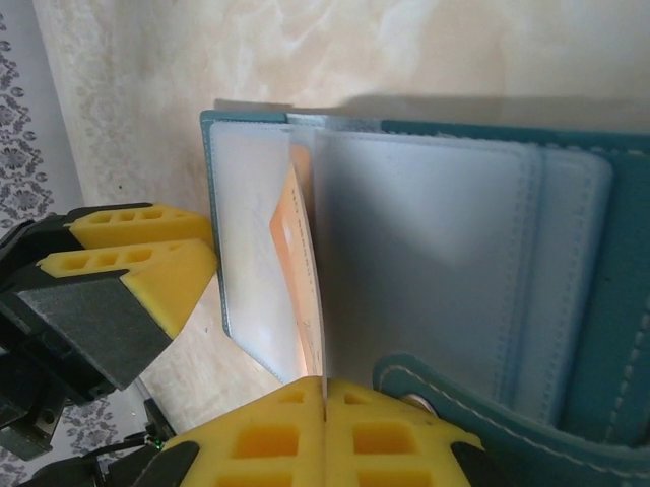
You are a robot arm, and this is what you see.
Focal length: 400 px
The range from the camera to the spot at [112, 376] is 6.4 in.
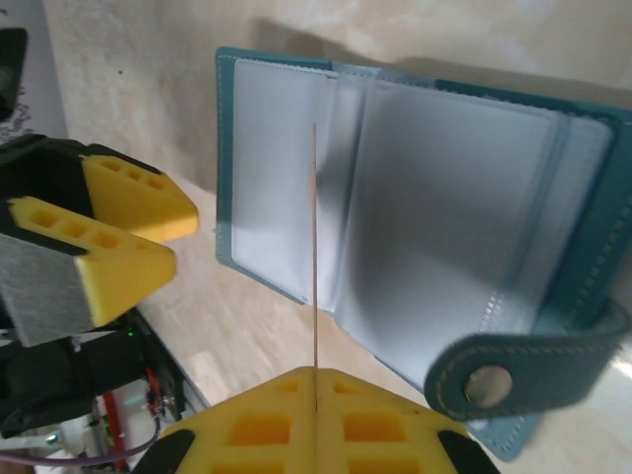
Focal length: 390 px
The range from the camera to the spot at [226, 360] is 11.4 in.
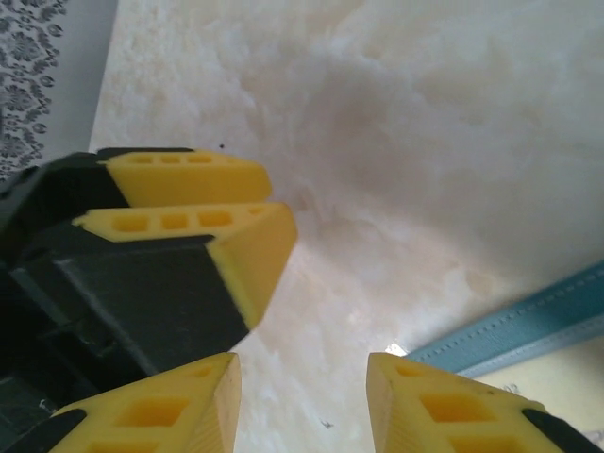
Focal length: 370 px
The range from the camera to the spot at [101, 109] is 16.8 in.
